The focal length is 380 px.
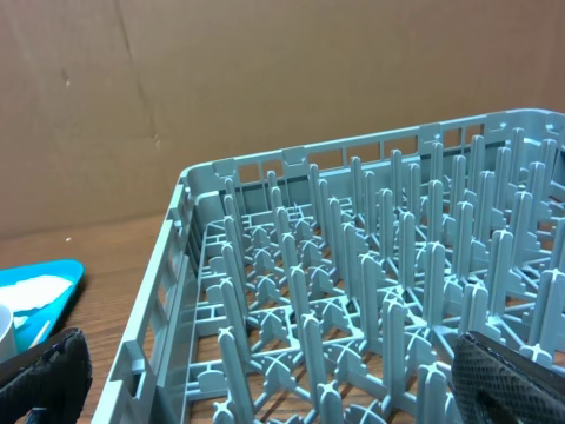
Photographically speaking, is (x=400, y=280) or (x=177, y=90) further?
(x=177, y=90)

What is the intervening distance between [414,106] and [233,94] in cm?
28.4

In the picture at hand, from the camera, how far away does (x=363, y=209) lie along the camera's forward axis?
1.601ft

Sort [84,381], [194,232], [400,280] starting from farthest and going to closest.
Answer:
[194,232] → [400,280] → [84,381]

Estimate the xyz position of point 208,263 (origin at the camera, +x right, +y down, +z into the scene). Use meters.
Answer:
(-0.088, 0.061, 0.451)

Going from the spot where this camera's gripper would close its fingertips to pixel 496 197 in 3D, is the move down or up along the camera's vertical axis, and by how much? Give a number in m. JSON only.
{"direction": "up", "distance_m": 0.053}

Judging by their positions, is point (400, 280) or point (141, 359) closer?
point (141, 359)

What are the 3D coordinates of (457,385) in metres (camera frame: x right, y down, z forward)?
(0.043, 0.043, 0.095)

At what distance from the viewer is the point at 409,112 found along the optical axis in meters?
0.611

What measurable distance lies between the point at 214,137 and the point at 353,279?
1.117ft

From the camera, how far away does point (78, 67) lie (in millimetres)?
528

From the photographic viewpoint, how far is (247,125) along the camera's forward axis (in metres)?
0.590

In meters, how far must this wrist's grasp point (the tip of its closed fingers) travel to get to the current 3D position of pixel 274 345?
0.251

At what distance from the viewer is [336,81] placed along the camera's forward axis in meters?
0.576

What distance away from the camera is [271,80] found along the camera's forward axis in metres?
0.565

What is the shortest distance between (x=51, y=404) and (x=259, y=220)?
438 mm

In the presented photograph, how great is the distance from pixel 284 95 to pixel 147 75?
0.201m

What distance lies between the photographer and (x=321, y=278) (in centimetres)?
38.7

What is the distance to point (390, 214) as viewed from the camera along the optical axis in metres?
0.394

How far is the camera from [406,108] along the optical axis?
60.7 centimetres

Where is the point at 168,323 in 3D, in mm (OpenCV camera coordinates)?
(-88, 86, 292)

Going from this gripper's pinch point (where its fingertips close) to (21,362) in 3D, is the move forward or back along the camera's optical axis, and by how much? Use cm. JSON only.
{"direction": "back", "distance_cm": 2.3}

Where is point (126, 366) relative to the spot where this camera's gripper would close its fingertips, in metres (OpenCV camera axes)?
(-0.086, 0.055, 0.121)

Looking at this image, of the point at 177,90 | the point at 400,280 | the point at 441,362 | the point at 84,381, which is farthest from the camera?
the point at 177,90

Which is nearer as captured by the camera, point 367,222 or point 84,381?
point 84,381

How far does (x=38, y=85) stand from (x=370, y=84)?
48.7cm

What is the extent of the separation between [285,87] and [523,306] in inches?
16.31
